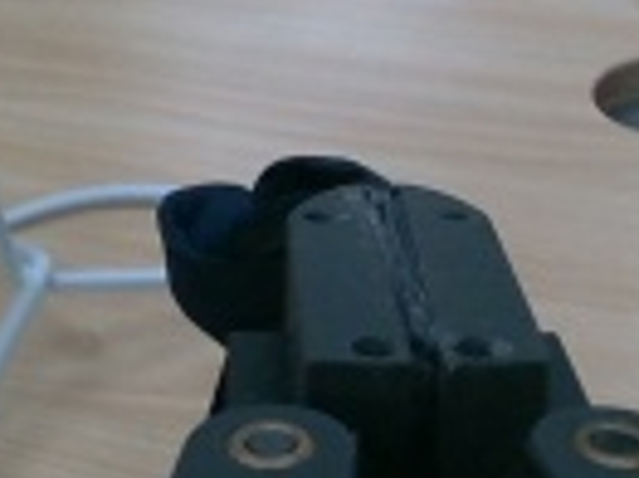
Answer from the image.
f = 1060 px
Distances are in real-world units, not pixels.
- est. distance pixel [70, 348] to pixel [319, 353]: 232 millimetres
- viewer distance to pixel [319, 353]: 79 millimetres
- pixel [519, 60] z distance from camera: 388 millimetres
